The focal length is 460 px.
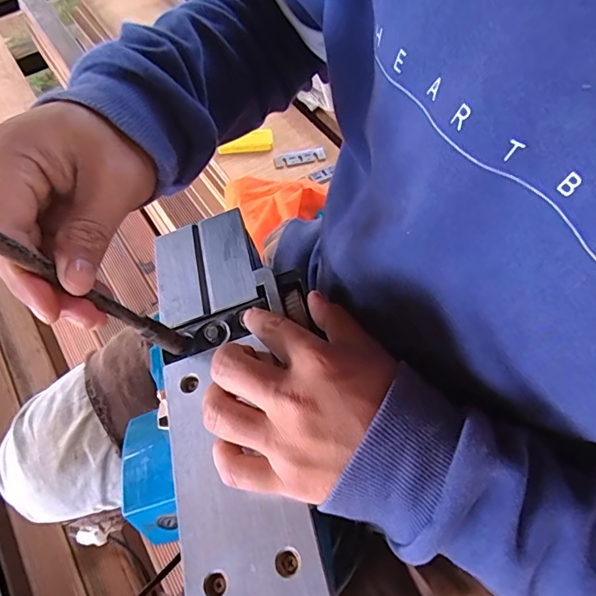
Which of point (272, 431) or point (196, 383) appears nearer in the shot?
point (272, 431)

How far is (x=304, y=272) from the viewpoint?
1.396 ft

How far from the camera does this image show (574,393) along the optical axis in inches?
8.50

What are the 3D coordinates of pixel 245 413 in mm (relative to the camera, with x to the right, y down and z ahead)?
(-27, 60, 238)

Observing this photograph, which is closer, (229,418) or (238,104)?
(229,418)

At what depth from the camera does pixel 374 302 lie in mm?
296

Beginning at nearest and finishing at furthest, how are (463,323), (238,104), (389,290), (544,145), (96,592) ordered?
1. (544,145)
2. (463,323)
3. (389,290)
4. (238,104)
5. (96,592)

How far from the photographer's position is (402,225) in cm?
25.8

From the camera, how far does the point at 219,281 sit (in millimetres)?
337

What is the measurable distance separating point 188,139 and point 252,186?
0.462 meters

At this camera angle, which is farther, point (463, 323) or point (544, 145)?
point (463, 323)

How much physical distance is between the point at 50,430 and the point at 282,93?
0.328m

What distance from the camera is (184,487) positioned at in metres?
0.268

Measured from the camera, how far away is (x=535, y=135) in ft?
0.626

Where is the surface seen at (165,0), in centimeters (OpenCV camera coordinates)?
(-30.4, -68.1, 106.2)

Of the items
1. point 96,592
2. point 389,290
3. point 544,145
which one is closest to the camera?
point 544,145

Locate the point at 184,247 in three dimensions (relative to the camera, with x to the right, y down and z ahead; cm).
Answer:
(-8.9, -4.0, 36.4)

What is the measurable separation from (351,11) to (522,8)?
0.131 meters

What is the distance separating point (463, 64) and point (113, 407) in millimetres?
341

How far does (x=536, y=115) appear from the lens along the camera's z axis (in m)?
0.186

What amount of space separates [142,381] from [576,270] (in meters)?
0.324

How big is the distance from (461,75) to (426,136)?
3.1cm

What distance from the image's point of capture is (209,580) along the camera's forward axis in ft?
0.795
